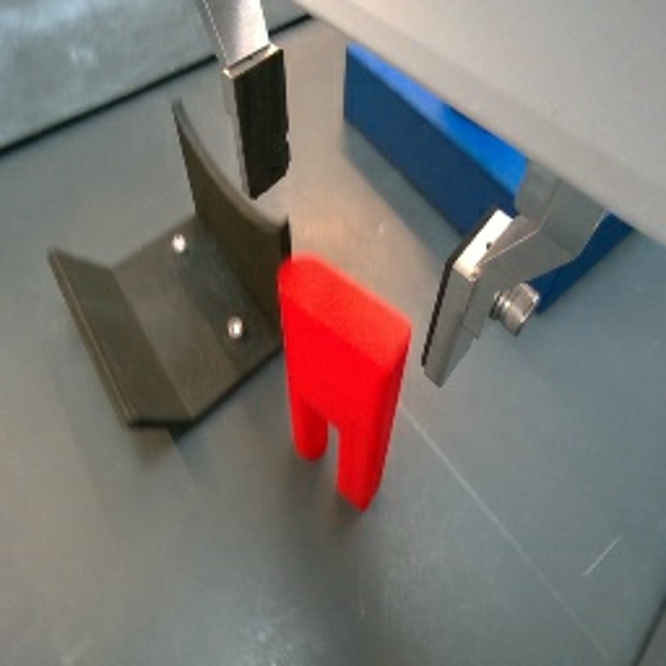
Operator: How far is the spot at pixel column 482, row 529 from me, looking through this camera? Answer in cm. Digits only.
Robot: 21.0
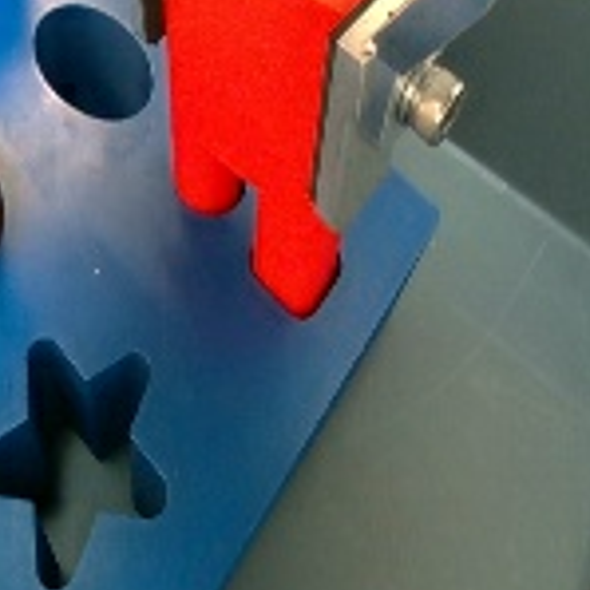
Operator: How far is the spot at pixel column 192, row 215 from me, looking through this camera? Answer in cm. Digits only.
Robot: 17.7
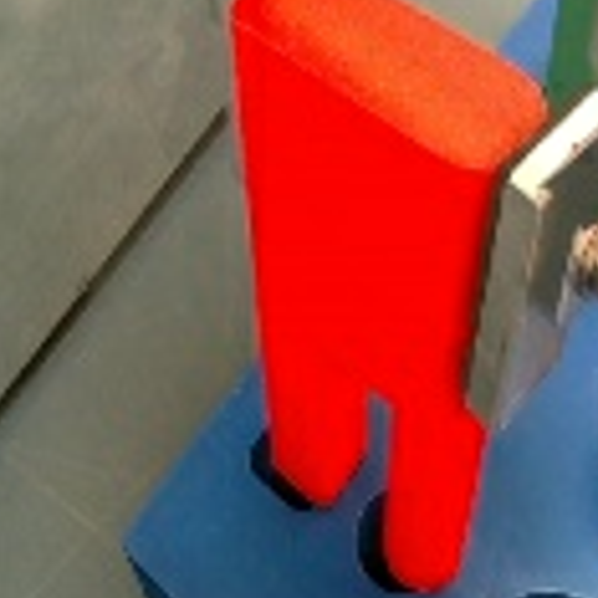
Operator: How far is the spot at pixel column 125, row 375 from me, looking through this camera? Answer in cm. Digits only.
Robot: 29.6
